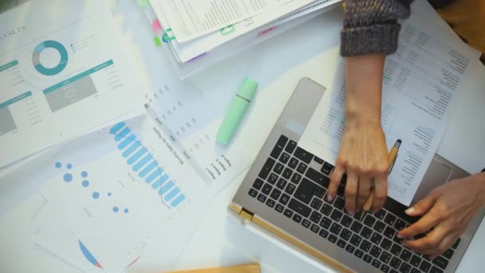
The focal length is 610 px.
**Planning a pinch grasp on the green highlighter: how wide is it? Use a full sentence.**
To fit around the green highlighter, the fingers should spread 2.6 centimetres.

**How far back from the lens is the green highlighter? Use a full sentence.**
The camera is separated from the green highlighter by 98.1 centimetres.

**How long is the green highlighter, as best you can tell? Use a full sentence.**
At full length, the green highlighter measures close to 11.3 centimetres.

